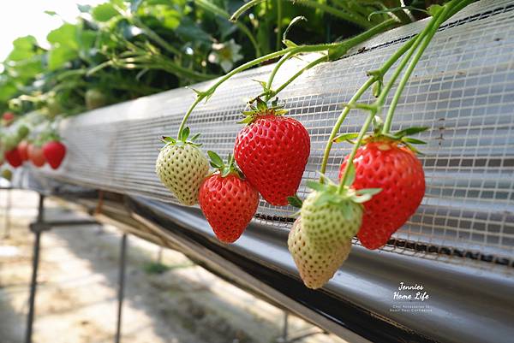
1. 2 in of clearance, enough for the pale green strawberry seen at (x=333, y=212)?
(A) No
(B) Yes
B
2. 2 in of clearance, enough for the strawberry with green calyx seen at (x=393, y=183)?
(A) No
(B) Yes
B
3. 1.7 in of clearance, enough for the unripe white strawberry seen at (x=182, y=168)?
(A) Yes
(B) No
A
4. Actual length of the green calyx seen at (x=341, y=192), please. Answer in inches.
1.0 in
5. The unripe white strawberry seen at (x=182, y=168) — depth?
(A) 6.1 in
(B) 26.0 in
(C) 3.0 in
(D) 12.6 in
D
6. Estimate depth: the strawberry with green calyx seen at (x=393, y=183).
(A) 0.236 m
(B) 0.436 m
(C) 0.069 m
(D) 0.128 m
A
